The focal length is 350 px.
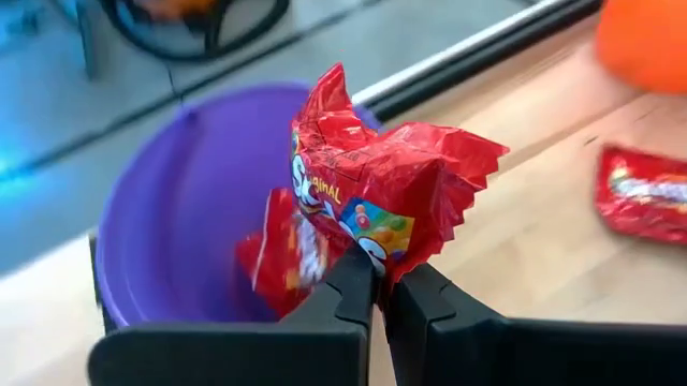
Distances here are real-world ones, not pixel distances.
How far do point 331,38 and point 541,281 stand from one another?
170.4cm

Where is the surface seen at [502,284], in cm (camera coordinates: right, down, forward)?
(10.6, 6.0, 23.3)

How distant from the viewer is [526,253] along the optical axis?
240mm

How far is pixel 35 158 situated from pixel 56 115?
26.1 centimetres

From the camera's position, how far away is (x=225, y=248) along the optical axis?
9.48 inches

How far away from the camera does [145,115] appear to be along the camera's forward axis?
163.8 cm

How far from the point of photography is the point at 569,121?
0.933 ft

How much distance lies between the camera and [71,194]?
4.858 feet

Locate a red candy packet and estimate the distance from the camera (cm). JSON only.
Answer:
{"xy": [375, 192], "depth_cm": 8.1}

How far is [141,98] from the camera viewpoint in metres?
1.693

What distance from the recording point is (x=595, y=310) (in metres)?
0.217

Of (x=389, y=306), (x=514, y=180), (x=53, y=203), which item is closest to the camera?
(x=389, y=306)

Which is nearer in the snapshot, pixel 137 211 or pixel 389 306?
pixel 389 306

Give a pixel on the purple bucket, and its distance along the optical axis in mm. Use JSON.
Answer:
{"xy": [183, 216], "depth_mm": 223}

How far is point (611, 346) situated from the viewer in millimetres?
35

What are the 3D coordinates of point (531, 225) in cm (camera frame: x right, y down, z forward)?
(13.4, 2.1, 24.9)

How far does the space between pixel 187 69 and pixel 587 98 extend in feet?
6.038

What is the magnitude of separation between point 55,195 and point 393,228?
6.226ft

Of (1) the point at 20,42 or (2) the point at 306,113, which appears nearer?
(2) the point at 306,113
